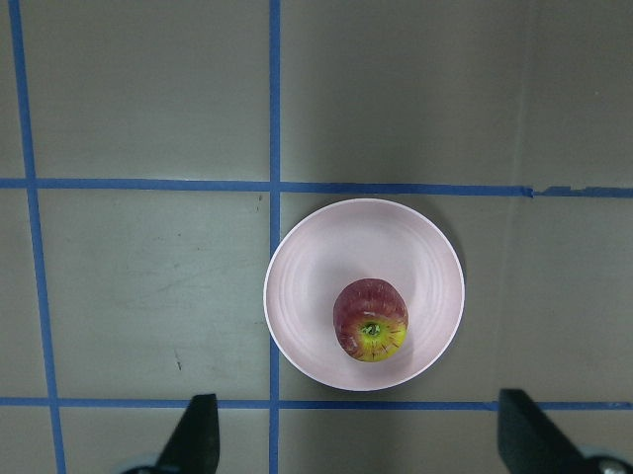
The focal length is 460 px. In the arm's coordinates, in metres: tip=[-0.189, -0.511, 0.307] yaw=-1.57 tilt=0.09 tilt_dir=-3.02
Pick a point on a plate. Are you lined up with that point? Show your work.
Plate: pixel (316, 286)
Going straight down, the gripper lands at: (328, 236)
Offset right in the picture: about -0.012 m
Offset up in the picture: about -0.054 m
Picture right, in the arm's axes = (cos(yaw), sin(yaw)) = (cos(-1.57), sin(-1.57)) = (0.001, -1.000)
Picture up, in the arm's axes = (-sin(yaw), cos(yaw)) = (1.000, 0.001)
Move = offset right * picture right + offset up * picture up = -0.012 * (0.001, -1.000) + (-0.054) * (1.000, 0.001) = (-0.054, 0.012) m
Target = tip + move = (-0.189, -0.511) + (-0.054, 0.012) = (-0.243, -0.499) m
Length of the move = sqrt((-0.054)^2 + 0.012^2) = 0.055 m
Lined up (within 0.02 m)? 0.055 >= 0.02, so no
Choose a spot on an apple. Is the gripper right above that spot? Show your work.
Apple: pixel (372, 320)
Going straight down, the gripper lands at: (328, 236)
Offset right in the picture: about 0.037 m
Offset up in the picture: about -0.065 m
Picture right, in the arm's axes = (cos(yaw), sin(yaw)) = (cos(-1.57), sin(-1.57)) = (0.001, -1.000)
Picture up, in the arm's axes = (-sin(yaw), cos(yaw)) = (1.000, 0.001)
Move = offset right * picture right + offset up * picture up = 0.037 * (0.001, -1.000) + (-0.065) * (1.000, 0.001) = (-0.065, -0.037) m
Target = tip + move = (-0.189, -0.511) + (-0.065, -0.037) = (-0.254, -0.548) m
Length of the move = sqrt((-0.065)^2 + (-0.037)^2) = 0.075 m
Lined up (within 0.02 m)? 0.075 >= 0.02, so no
